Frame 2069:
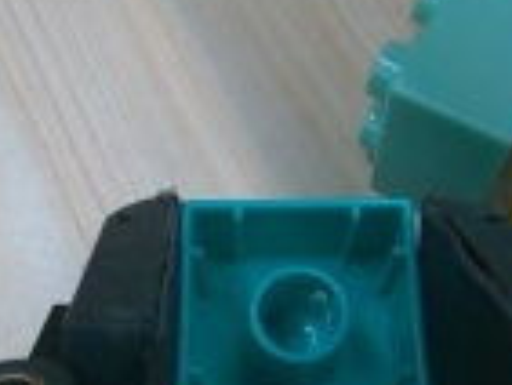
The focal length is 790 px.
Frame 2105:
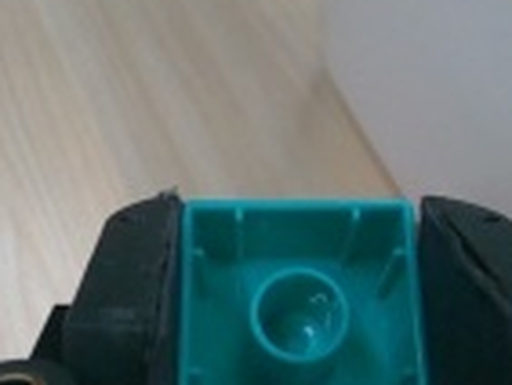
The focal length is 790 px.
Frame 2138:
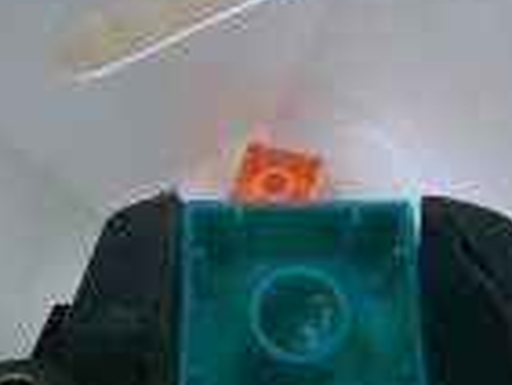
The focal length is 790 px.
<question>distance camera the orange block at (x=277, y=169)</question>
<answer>301 millimeters</answer>
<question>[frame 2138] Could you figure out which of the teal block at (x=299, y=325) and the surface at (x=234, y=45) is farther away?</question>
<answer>the surface at (x=234, y=45)</answer>
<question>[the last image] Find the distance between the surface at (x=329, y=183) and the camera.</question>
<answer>316 millimeters</answer>
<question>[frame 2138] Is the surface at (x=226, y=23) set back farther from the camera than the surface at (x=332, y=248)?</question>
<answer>yes</answer>
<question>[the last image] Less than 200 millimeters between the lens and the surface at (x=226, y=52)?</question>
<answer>no</answer>
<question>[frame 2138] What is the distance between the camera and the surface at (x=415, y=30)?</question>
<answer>277 millimeters</answer>
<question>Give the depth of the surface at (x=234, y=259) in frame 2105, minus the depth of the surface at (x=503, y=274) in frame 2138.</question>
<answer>20 millimeters</answer>
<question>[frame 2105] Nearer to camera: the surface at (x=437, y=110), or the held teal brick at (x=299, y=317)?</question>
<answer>the held teal brick at (x=299, y=317)</answer>
